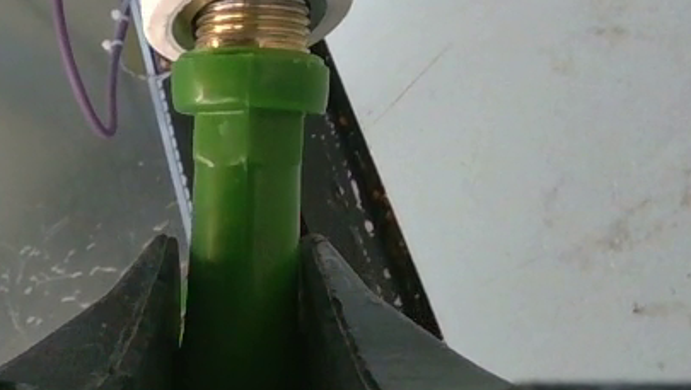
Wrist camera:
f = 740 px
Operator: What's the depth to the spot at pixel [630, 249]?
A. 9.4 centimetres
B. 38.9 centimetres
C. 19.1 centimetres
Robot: B. 38.9 centimetres
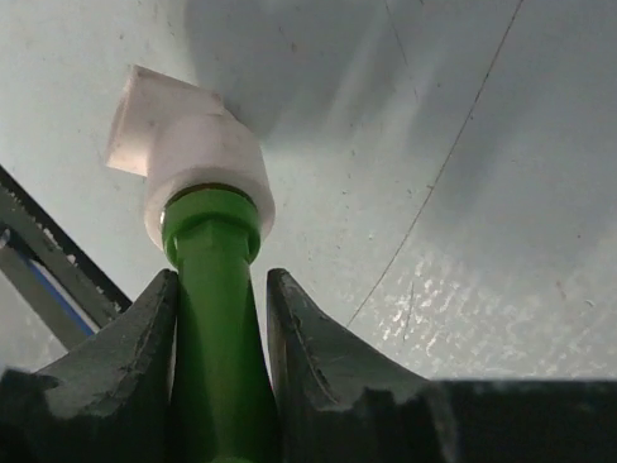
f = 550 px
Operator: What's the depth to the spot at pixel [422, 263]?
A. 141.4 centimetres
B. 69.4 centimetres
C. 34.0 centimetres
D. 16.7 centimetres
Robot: D. 16.7 centimetres
